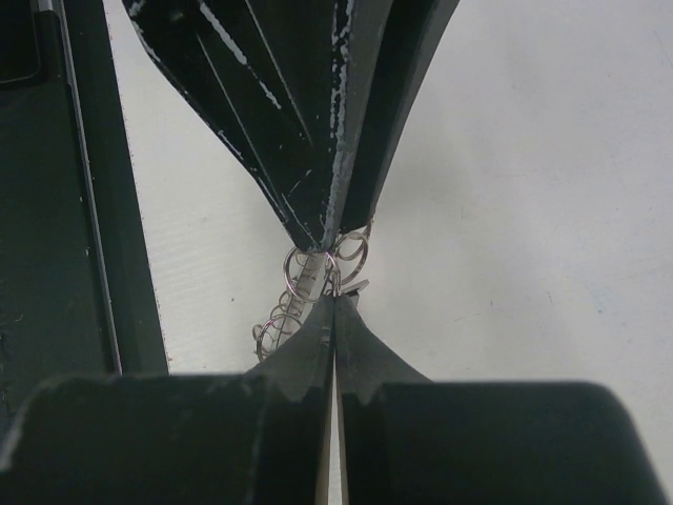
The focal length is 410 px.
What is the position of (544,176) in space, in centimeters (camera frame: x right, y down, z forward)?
(15.8, -6.3, 31.2)

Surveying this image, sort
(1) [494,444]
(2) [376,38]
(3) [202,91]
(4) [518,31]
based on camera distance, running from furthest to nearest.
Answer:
1. (4) [518,31]
2. (3) [202,91]
3. (2) [376,38]
4. (1) [494,444]

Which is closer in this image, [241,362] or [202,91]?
[202,91]

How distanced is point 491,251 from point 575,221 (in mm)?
71

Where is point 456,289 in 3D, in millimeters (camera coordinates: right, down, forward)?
(84, 22, 288)

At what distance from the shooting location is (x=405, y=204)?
301 mm

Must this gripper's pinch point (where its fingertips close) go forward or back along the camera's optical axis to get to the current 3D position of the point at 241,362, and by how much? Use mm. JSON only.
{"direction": "forward", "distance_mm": 121}

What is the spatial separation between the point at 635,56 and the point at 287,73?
1.239ft

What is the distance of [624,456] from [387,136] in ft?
0.341

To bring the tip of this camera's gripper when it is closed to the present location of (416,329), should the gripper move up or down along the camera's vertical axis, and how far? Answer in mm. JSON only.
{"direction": "down", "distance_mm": 31}

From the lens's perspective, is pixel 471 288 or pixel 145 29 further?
pixel 471 288

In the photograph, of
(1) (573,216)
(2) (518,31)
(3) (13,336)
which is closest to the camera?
(3) (13,336)

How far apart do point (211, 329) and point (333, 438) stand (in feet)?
0.638

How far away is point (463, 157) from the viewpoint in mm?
312

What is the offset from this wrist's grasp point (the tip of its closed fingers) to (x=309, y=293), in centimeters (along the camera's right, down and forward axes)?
(-1.8, 0.6, 13.2)

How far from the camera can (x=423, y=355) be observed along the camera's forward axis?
0.277m

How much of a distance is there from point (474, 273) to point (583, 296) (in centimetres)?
8.0

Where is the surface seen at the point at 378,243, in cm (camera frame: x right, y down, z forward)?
(2.9, -1.0, 29.3)

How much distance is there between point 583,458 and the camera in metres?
0.030

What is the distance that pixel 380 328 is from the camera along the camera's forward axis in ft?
0.918

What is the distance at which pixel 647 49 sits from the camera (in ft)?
1.124

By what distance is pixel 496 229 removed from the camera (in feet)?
0.984

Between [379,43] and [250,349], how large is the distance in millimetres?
222

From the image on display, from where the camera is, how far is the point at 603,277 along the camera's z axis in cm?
29.6

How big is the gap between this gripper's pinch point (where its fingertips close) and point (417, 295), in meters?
0.149

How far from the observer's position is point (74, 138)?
0.300 metres

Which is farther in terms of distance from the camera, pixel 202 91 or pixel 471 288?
pixel 471 288
